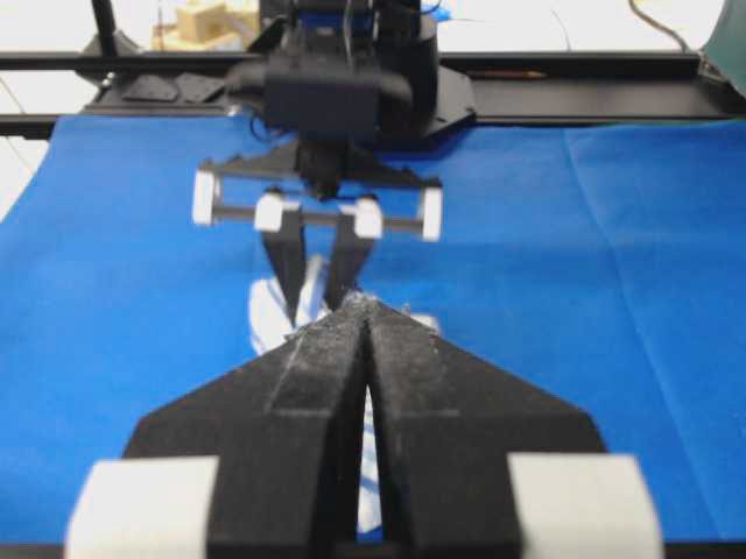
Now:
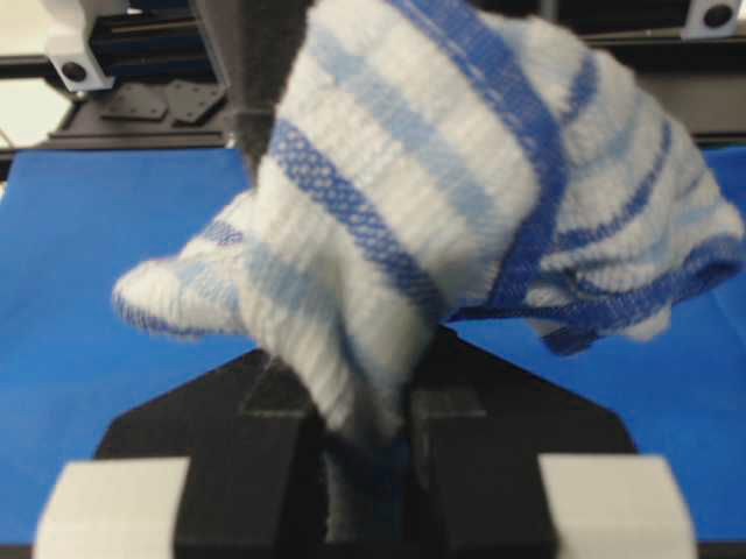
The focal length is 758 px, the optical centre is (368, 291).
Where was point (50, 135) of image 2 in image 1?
[85, 106]
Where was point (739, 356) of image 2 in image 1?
[617, 255]
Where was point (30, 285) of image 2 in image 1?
[76, 205]
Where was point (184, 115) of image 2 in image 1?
[192, 97]
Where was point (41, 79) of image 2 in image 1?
[73, 71]
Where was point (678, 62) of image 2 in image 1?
[598, 69]
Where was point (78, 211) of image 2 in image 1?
[111, 157]
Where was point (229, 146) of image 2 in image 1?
[230, 115]
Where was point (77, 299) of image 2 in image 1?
[114, 214]
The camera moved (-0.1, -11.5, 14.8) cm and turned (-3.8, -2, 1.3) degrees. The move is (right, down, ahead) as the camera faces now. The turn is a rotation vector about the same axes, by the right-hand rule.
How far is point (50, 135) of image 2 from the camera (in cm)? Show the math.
In image 1: (85, 106)
Lens distortion: small
With the camera's turn undone = (85, 106) rotated by (3.8, 2, -1.3) degrees = (105, 61)
Parallax in y = 61 - 135 = -74 px
Pixels from centre = 61 - 291 = -230 px
Depth = (focal length * move down - pixels from centre * move ahead) / parallax = (758 * (-11.5) - (-230) * 14.8) / (-74) = (-8717 - (-3404)) / (-74) = -5313 / (-74) = 71.8 cm
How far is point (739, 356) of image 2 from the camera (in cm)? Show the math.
In image 1: (617, 255)
Lens distortion: small
With the camera's turn undone = (617, 255) rotated by (3.8, 2, -1.3) degrees = (647, 198)
Parallax in y = 198 - 356 = -158 px
Pixels from centre = 198 - 291 = -93 px
Depth = (focal length * move down - pixels from centre * move ahead) / parallax = (758 * (-11.5) - (-93) * 14.8) / (-158) = (-8717 - (-1376.4)) / (-158) = -7340.6 / (-158) = 46.5 cm
